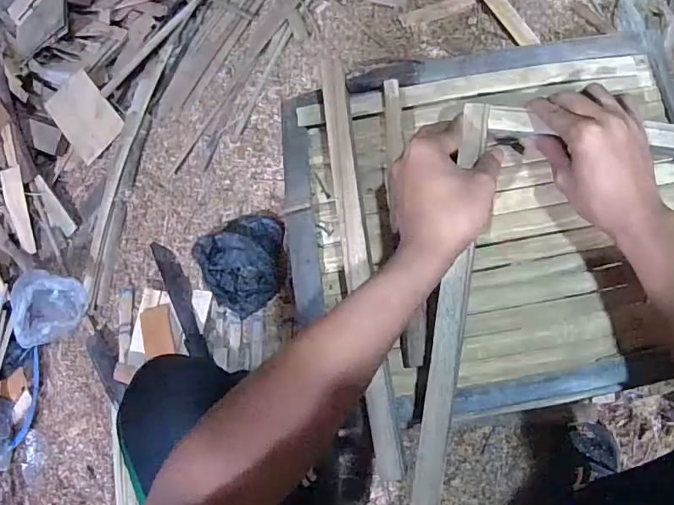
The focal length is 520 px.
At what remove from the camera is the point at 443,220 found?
359 millimetres

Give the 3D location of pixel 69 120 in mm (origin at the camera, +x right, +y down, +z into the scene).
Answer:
(-639, -299, 1082)

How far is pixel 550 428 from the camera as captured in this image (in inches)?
27.00

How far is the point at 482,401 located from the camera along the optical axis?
0.418 meters

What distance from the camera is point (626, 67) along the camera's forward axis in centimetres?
43.5

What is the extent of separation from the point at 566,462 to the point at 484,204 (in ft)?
1.577

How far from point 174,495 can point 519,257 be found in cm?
33.8

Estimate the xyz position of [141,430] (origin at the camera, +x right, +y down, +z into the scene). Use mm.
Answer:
(-158, 138, 374)

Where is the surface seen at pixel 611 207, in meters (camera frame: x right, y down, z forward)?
(0.205, -0.034, 0.352)

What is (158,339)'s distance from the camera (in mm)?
879

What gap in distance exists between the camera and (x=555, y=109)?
15.40 inches

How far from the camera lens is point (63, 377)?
1.007 meters

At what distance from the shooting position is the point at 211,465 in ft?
0.964

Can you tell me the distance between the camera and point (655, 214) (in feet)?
1.135
